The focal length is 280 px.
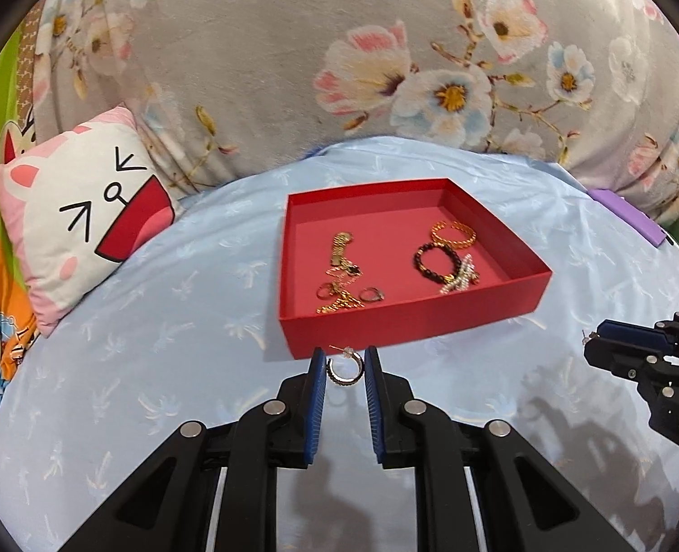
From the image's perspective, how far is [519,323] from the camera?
0.720 ft

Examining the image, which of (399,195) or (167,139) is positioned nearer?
(399,195)

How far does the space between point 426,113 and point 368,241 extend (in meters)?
0.325

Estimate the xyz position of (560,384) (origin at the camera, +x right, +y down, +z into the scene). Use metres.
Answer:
(0.182, 0.089, 0.161)

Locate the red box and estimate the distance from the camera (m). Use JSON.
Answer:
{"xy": [416, 323], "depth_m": 0.207}

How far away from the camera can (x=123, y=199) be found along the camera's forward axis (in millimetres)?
351

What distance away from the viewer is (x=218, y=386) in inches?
7.88

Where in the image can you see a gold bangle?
(453, 234)

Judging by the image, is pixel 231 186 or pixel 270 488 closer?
pixel 270 488

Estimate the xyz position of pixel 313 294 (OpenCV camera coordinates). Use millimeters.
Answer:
(-26, 18, 279)

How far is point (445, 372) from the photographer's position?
0.637 feet

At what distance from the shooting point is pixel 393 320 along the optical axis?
0.658 feet

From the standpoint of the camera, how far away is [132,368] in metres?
0.212

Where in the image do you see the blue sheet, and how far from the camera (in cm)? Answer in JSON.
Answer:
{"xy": [163, 350], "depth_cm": 23.1}

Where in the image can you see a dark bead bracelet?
(432, 260)

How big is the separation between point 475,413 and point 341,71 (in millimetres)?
519

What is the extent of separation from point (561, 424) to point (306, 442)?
0.662ft

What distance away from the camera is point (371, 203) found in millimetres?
395

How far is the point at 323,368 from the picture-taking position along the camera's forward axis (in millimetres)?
107

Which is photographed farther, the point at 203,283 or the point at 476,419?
the point at 203,283

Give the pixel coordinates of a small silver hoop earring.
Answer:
(345, 372)

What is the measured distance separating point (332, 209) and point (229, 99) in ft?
0.989
